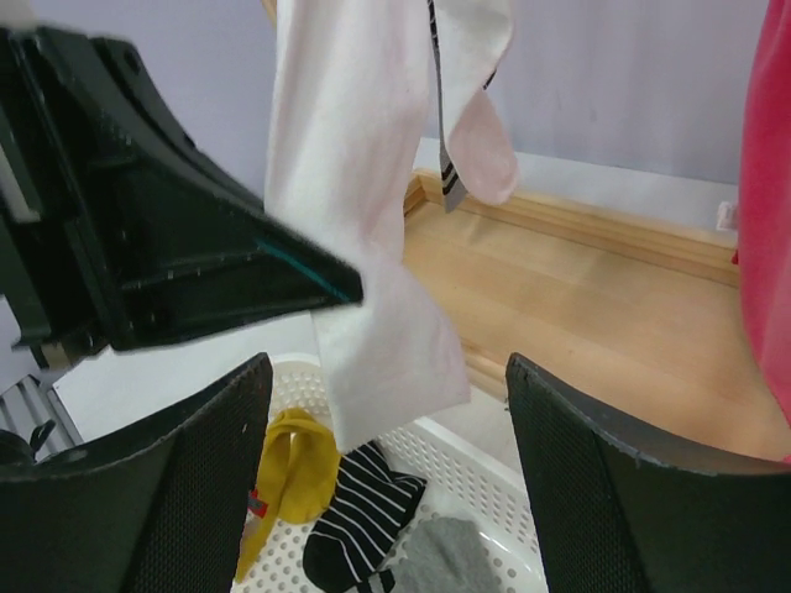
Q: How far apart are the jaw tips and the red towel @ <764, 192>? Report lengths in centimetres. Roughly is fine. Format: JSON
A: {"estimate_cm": 34}
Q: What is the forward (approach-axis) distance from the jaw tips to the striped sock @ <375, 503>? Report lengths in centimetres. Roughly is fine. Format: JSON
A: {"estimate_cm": 5}
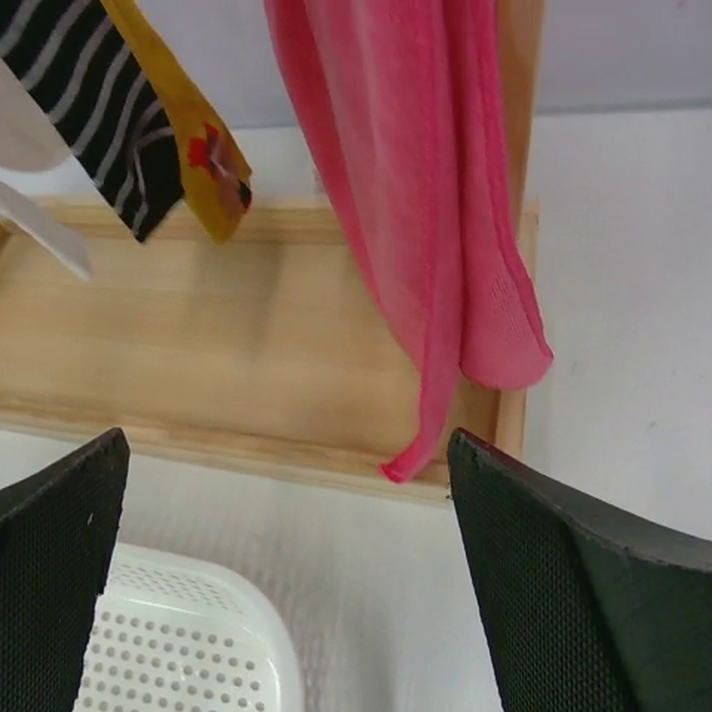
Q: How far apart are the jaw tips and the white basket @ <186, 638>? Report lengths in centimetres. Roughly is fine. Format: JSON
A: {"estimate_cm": 30}
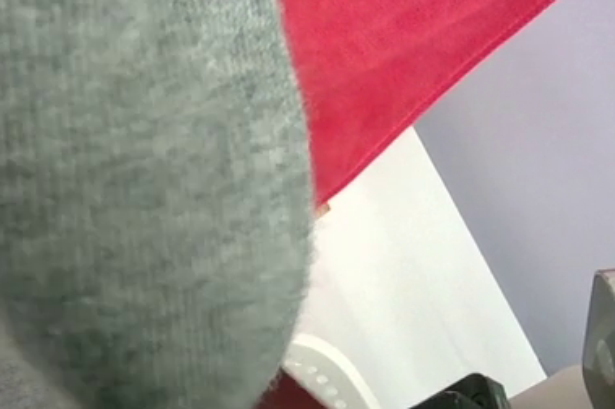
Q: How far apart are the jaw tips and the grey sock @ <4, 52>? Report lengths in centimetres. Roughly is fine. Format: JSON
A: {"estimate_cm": 9}
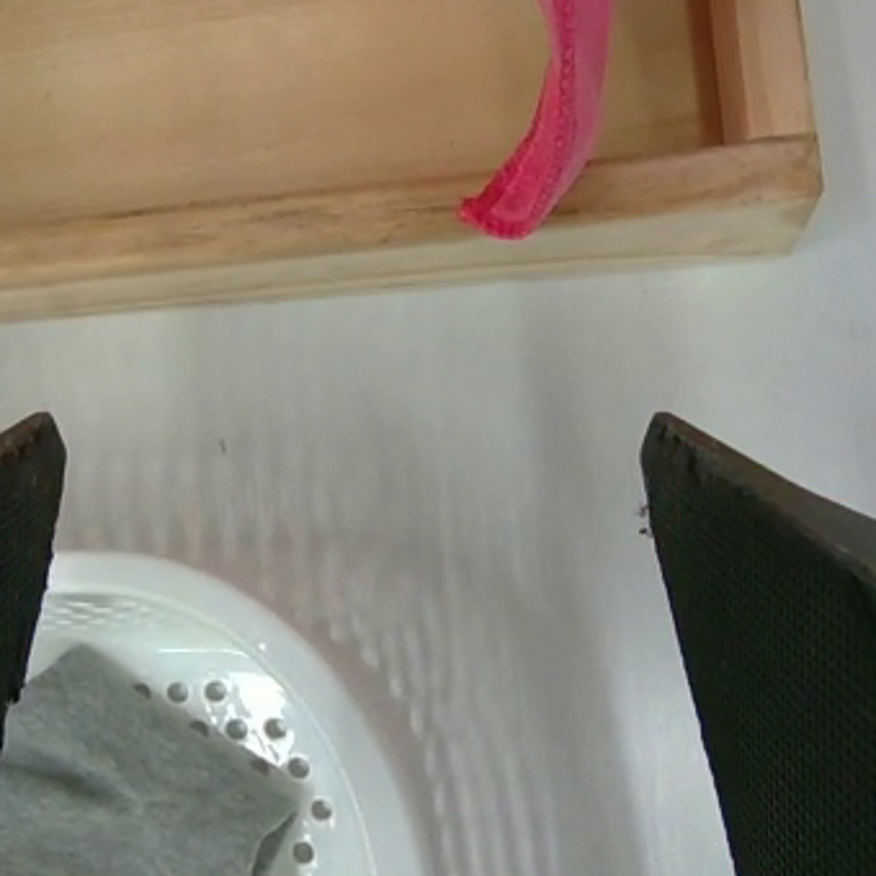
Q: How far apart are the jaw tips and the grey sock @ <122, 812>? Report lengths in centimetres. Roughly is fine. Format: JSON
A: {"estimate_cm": 18}
